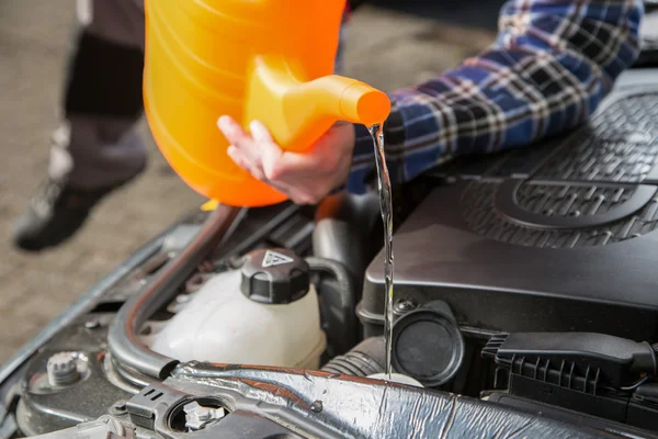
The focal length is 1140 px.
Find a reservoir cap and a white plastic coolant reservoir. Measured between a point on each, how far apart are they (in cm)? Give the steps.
Reservoir cap: pixel (274, 277), depth ≈ 105.4 cm
White plastic coolant reservoir: pixel (250, 317), depth ≈ 105.5 cm
Difference across the image ≈ 4.4 cm
Depth difference = 105.5 − 105.4 = 0.1 cm
Straight-line distance = √(difference across the image² + depth difference²) = √(4.4² + 0.1²) = 4.4 cm
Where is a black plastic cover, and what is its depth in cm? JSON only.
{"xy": [577, 355], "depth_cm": 90.6}
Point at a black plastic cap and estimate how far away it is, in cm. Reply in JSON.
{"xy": [428, 345], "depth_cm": 101.3}
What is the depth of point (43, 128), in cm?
288.7
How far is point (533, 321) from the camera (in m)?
0.988
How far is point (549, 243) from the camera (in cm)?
105.9
